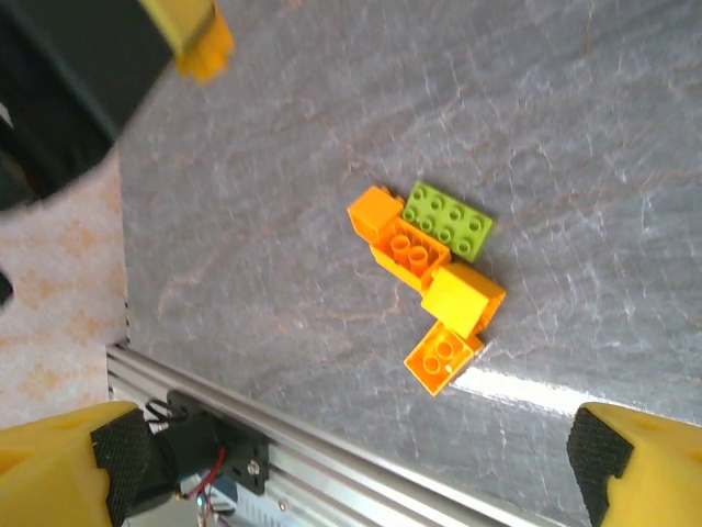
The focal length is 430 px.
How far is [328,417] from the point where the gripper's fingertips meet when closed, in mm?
328

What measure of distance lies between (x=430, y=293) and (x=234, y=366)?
0.29 meters

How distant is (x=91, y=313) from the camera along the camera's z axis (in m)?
0.69

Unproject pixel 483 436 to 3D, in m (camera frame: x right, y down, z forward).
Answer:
(0.091, 0.126, 0.304)

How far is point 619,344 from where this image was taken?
24.6cm

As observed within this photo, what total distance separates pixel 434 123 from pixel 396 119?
0.110ft

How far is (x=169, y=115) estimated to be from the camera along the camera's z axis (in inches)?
20.84

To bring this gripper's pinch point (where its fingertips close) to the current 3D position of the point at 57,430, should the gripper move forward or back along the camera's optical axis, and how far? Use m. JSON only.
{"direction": "back", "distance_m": 0.018}

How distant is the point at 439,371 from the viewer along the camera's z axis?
0.30 m

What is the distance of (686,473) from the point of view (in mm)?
62

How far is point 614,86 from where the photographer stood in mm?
236

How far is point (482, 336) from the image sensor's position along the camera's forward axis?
297mm

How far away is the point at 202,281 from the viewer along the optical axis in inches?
20.20

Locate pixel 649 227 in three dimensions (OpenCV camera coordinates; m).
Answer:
(0.160, -0.017, 0.231)

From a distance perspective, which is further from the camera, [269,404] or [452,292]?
[269,404]

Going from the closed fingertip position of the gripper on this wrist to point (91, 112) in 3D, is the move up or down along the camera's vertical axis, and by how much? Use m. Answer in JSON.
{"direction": "up", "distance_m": 0.080}

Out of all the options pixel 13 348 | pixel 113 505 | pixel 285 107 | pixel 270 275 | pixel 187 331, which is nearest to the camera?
pixel 113 505

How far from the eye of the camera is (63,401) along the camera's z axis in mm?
674

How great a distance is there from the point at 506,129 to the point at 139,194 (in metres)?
0.51

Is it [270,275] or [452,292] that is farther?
[270,275]

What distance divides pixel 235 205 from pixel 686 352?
0.40 m

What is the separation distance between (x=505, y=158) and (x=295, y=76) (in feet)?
0.70

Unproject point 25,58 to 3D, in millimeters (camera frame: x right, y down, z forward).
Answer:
(-94, -58, 122)

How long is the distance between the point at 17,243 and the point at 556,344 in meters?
0.70

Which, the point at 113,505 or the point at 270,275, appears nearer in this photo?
the point at 113,505

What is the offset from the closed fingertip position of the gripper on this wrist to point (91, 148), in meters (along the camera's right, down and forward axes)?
(-0.084, -0.070, 0.041)

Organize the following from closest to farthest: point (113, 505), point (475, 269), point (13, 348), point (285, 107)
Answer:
1. point (113, 505)
2. point (475, 269)
3. point (285, 107)
4. point (13, 348)
